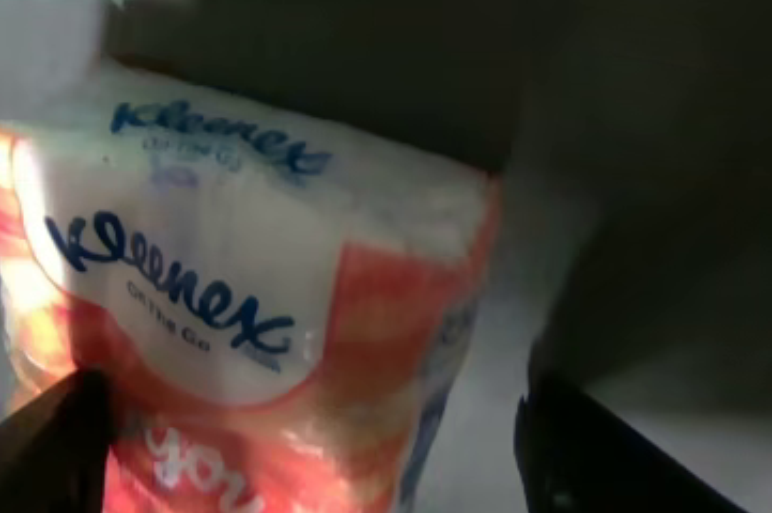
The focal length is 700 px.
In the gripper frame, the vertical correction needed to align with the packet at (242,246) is thirty-three millimetres up.
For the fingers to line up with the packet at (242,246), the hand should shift six millimetres to the left.
